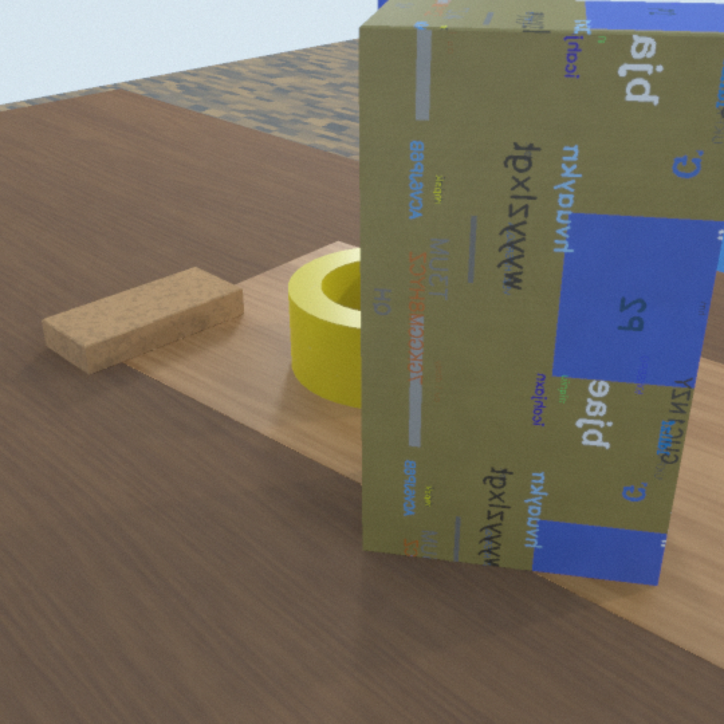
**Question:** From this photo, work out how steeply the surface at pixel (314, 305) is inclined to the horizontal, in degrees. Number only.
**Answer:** 0

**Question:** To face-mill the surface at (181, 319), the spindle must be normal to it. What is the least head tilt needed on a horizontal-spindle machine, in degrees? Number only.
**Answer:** 1

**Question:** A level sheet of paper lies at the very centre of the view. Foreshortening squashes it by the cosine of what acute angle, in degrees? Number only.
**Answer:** 61

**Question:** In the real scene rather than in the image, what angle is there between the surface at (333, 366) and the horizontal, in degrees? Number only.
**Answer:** 90

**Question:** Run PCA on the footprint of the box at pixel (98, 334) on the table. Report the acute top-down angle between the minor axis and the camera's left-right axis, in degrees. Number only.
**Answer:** 46

